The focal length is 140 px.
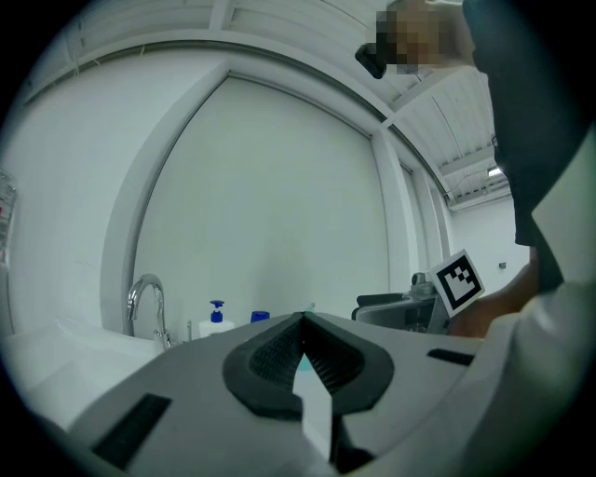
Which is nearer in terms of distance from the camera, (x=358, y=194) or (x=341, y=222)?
(x=341, y=222)

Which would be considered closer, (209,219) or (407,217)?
(209,219)

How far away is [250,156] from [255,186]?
0.184 metres

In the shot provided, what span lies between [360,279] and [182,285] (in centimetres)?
95.3

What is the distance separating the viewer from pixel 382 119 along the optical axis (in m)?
1.182

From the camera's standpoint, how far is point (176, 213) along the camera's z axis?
0.465 meters

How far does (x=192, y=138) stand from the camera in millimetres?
524

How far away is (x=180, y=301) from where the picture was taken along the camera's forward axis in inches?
16.45

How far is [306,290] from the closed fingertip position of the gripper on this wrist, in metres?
0.596

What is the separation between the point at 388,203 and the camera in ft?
3.577

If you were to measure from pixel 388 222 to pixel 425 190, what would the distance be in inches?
46.76

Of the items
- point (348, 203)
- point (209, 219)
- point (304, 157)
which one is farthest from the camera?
point (348, 203)

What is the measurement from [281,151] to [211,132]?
411 millimetres

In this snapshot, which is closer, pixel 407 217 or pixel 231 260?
pixel 231 260

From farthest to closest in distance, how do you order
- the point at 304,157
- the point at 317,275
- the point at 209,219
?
the point at 304,157, the point at 317,275, the point at 209,219

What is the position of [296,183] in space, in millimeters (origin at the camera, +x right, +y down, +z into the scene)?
(-21, -310, 755)

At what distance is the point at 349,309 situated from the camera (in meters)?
0.768

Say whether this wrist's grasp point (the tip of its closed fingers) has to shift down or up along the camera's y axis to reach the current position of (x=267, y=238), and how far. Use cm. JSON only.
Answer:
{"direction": "up", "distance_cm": 5.8}

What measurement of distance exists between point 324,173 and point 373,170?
68.4 cm

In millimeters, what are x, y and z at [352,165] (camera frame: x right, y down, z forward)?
(429, -610, 1041)

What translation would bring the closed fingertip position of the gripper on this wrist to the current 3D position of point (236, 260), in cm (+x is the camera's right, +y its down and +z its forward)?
(-27.5, 3.5, 44.0)

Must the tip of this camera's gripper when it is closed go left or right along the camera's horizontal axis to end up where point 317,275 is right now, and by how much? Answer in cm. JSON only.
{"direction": "right", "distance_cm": 7.8}

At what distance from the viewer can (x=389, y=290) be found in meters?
0.963

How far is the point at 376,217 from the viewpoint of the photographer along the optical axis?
1055 millimetres

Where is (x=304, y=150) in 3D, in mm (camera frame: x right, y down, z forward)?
(30, -586, 835)

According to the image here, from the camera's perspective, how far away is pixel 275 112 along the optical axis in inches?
31.25

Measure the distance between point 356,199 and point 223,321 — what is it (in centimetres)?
103.2
